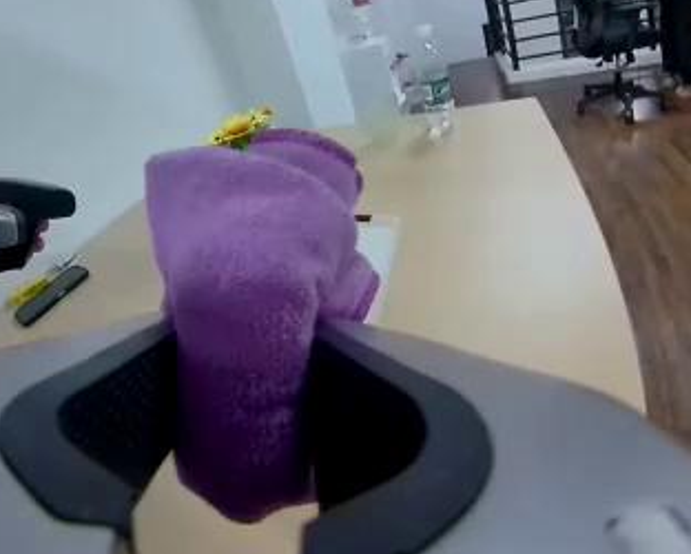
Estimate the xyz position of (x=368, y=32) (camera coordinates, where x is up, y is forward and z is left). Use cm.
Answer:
(131.7, 155.3, -20.4)

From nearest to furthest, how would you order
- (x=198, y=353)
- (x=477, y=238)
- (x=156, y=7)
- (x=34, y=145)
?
(x=198, y=353)
(x=477, y=238)
(x=34, y=145)
(x=156, y=7)

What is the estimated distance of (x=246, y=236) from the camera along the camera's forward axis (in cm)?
8.6

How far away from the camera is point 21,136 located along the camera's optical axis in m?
0.49

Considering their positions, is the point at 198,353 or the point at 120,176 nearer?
the point at 198,353

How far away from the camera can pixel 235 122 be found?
23.67 inches

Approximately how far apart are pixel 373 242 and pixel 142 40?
98.6 cm

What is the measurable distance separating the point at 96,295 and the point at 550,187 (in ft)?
2.51

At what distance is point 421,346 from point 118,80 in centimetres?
104.1

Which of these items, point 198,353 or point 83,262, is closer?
point 198,353

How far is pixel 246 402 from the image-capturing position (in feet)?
0.29

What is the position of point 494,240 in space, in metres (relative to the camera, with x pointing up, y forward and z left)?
(0.038, 0.432, -0.189)

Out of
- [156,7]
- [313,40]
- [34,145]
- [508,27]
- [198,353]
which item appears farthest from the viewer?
[508,27]

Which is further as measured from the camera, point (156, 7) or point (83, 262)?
point (156, 7)

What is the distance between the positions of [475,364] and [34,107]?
942mm

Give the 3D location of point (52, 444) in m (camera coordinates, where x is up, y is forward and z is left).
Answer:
(-0.032, 0.043, 0.044)

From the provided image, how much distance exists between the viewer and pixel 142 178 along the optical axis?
2.734 ft

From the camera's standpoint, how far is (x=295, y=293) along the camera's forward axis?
0.306 ft

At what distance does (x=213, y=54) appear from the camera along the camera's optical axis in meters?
1.01

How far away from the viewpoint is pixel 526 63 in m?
2.99

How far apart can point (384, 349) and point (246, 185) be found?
0.190 ft

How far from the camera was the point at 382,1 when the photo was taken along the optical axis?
321.6cm

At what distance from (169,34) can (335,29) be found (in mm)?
1088
